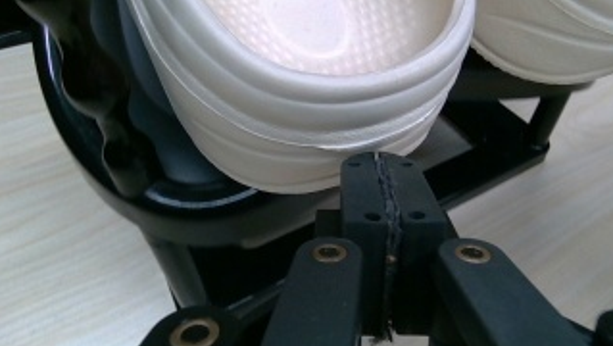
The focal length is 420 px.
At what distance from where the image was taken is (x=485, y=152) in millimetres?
282

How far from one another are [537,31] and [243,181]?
0.384ft

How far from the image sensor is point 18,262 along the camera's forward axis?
0.832ft

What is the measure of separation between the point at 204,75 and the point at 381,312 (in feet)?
0.190

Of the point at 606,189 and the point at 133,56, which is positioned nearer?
the point at 133,56

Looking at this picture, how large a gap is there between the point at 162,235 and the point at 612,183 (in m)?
0.295

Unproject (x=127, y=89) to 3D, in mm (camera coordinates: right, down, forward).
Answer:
(-51, -24, 123)

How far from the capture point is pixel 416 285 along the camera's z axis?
74 millimetres

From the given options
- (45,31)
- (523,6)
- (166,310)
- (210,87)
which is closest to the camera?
(210,87)

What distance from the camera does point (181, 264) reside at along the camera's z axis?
18.2 centimetres

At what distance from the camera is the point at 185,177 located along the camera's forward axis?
0.483 feet

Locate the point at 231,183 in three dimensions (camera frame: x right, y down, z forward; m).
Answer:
(-0.025, 0.004, 0.146)

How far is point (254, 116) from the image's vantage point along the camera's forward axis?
0.089 metres

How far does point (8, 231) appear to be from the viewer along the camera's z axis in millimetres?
268

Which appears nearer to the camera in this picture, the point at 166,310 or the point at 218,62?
the point at 218,62

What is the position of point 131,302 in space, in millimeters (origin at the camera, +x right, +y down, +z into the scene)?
(-94, 70, 234)

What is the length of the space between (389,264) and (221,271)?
16.9cm

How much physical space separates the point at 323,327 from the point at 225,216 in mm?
94

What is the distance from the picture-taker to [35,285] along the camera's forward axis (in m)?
0.243

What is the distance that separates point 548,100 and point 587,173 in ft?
0.227

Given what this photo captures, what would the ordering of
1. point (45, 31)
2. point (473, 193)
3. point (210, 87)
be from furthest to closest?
point (473, 193)
point (45, 31)
point (210, 87)

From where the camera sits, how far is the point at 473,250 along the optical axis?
70mm
